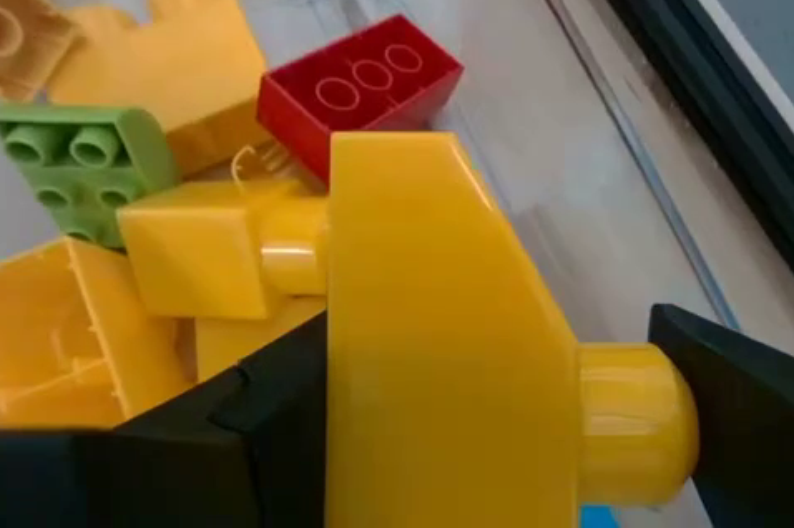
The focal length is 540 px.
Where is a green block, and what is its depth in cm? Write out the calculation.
Position in the image: (82, 165)
Edge pixels: (33, 195), (150, 115)
Size in pixels = √((150 − 33)² + (195 − 115)²) = 142 px
True size ≈ 3.8 cm
Distance from the camera = focal length × true size ÷ size in pixels = 540 × 3.8 ÷ 142 = 14.5 cm
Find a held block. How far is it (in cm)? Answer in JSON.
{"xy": [427, 347], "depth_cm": 7.8}
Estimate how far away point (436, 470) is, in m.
0.074
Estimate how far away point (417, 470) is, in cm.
7.4
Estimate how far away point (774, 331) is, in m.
0.203
